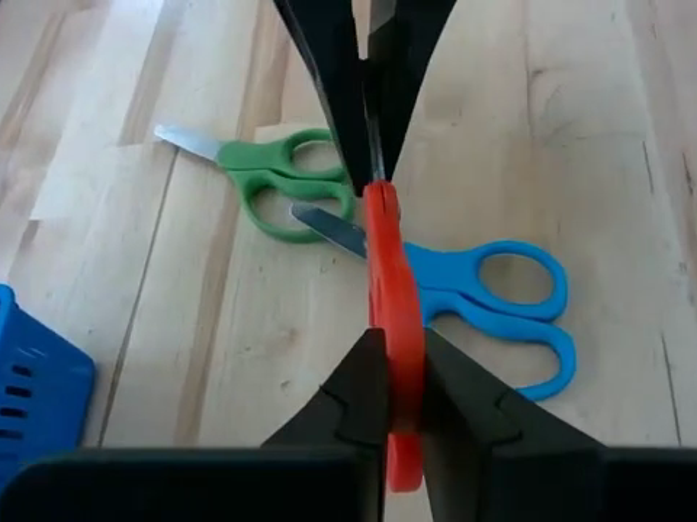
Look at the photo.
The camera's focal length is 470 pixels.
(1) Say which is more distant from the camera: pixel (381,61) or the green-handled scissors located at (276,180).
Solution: the green-handled scissors located at (276,180)
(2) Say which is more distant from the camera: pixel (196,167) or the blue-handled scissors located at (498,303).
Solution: pixel (196,167)
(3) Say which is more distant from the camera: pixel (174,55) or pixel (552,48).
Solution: pixel (174,55)
